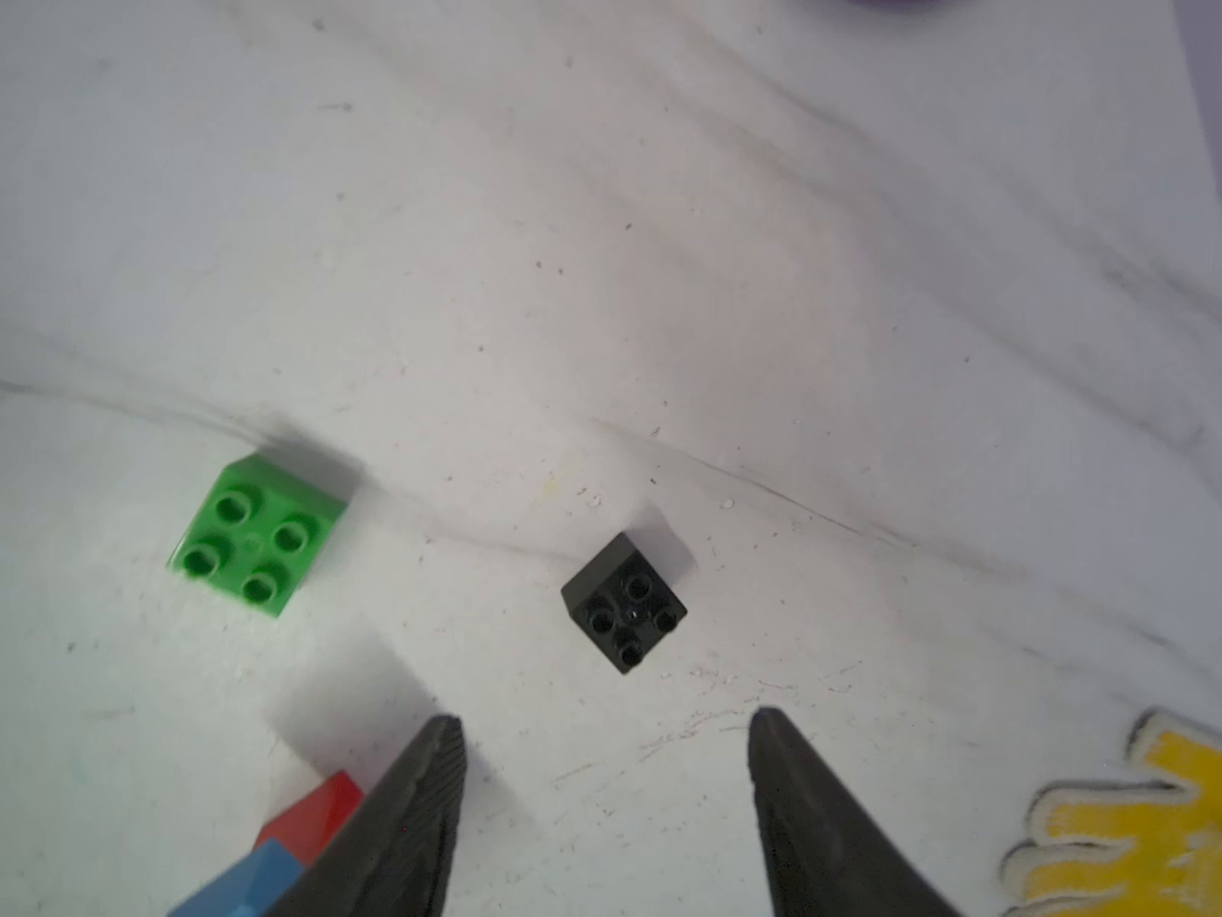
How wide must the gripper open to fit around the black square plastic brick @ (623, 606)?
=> about 3.6 cm
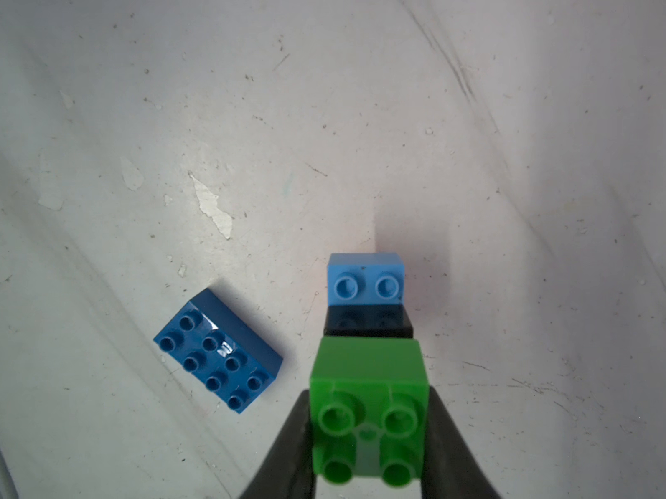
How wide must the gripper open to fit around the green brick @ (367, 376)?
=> about 2.9 cm
